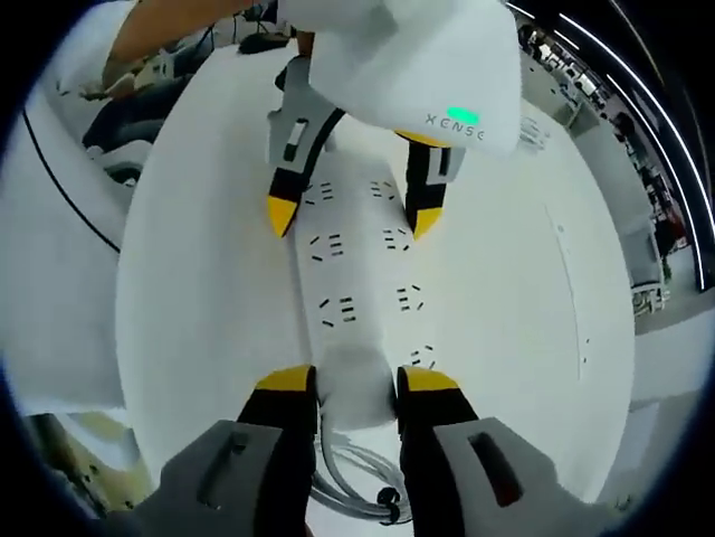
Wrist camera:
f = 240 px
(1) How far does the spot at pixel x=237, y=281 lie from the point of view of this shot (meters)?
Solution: The camera is 0.169 m from the spot at pixel x=237, y=281.
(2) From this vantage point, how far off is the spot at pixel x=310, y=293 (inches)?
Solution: Its depth is about 6.3 in.
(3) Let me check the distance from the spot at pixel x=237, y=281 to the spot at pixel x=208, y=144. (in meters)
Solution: Estimated: 0.167 m.
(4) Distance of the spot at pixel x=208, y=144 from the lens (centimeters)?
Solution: Roughly 19.9 cm from the viewpoint.
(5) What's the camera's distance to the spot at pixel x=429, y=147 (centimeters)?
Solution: Close to 12.7 cm.
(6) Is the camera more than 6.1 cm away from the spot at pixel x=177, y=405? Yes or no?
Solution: Yes.
